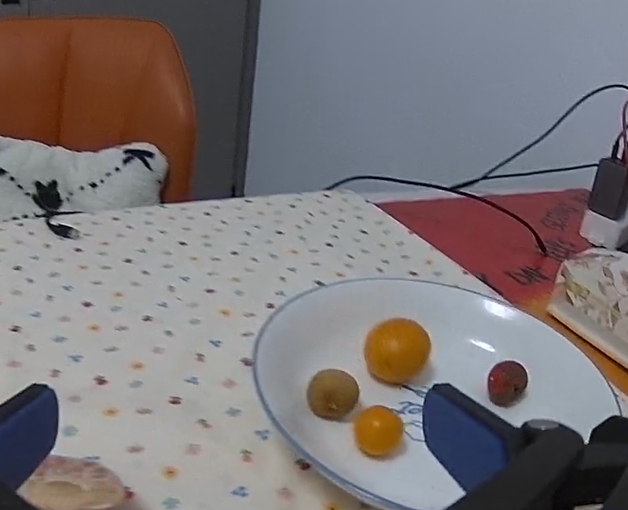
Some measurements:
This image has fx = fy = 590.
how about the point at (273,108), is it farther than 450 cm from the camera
No

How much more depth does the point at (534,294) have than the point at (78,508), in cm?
30.1

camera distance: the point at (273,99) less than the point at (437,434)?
No

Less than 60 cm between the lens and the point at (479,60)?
No

